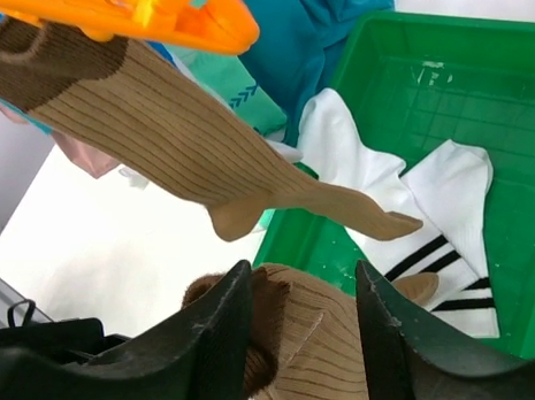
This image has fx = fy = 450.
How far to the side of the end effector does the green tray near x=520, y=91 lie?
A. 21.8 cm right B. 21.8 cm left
A
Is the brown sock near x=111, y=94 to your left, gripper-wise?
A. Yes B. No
A
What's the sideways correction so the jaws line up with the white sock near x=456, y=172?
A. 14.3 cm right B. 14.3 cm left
A
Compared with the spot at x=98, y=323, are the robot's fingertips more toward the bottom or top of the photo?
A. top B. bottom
A
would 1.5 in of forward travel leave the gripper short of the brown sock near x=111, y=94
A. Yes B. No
A
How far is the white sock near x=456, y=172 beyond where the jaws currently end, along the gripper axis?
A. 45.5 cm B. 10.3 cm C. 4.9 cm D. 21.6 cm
D
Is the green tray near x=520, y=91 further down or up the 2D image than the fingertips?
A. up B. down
A
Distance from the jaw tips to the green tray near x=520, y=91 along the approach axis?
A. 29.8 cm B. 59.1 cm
A
